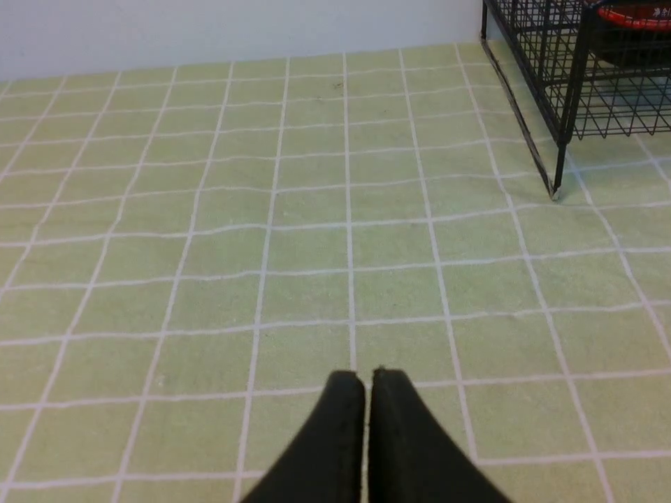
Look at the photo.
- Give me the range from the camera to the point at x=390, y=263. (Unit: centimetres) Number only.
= 34.9
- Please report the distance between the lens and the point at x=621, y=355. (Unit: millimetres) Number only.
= 291
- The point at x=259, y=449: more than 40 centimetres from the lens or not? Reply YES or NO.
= NO
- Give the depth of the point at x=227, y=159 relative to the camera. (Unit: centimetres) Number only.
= 44.1
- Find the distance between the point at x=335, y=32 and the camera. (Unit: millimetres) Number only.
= 545
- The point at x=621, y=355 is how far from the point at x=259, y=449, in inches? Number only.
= 6.7
